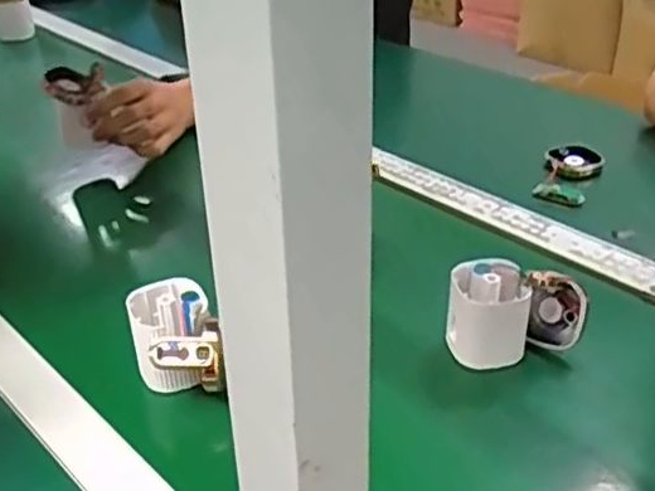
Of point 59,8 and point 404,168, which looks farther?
point 59,8

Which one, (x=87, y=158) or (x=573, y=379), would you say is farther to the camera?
(x=87, y=158)

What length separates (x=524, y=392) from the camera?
0.593 metres

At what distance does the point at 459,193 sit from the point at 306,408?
0.593 m

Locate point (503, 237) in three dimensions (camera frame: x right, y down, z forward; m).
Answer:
(0.173, -0.008, 0.789)

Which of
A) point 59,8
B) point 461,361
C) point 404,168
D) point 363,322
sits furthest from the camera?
point 59,8

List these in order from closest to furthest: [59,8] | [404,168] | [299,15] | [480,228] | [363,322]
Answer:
1. [299,15]
2. [363,322]
3. [480,228]
4. [404,168]
5. [59,8]

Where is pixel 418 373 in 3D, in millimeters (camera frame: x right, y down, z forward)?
(67, 94, 589)

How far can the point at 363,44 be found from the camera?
0.219m

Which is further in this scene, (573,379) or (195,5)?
(573,379)

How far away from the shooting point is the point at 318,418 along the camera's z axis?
0.272 meters

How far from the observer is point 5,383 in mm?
599

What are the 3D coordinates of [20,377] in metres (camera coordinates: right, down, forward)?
(-0.234, 0.101, 0.605)

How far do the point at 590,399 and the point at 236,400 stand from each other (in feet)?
1.179

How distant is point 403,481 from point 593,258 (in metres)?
0.326

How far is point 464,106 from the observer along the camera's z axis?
1170 millimetres

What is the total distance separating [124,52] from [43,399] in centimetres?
99.4

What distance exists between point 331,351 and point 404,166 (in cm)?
64.7

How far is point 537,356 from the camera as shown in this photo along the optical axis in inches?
24.26

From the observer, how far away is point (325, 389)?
0.268 m

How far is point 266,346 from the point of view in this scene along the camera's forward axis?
1.005 ft

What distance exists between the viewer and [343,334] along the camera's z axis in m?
0.262

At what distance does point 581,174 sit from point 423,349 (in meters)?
0.342
